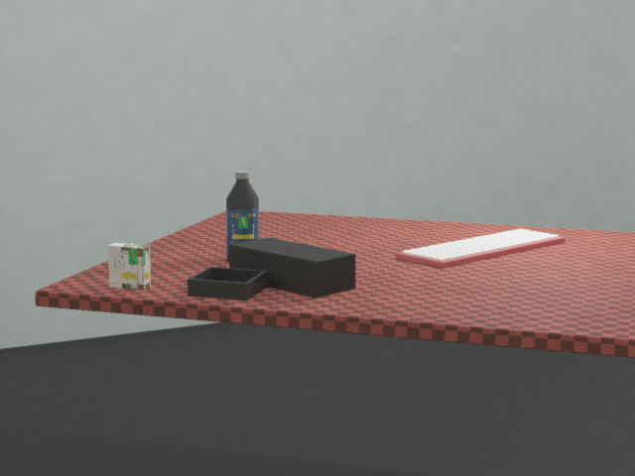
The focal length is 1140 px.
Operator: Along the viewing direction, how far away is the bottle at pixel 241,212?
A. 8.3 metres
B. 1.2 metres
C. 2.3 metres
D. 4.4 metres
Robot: C. 2.3 metres
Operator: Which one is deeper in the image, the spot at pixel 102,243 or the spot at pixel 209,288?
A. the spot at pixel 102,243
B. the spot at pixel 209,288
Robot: A. the spot at pixel 102,243
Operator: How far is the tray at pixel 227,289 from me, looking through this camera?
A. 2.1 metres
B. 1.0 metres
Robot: A. 2.1 metres
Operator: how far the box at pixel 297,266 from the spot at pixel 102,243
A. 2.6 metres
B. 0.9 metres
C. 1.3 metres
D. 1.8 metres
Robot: A. 2.6 metres
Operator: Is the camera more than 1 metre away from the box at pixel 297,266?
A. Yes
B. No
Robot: A. Yes
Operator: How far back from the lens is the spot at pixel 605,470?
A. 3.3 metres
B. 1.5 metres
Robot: A. 3.3 metres
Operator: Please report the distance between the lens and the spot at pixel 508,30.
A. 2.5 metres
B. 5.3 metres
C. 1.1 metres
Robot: B. 5.3 metres
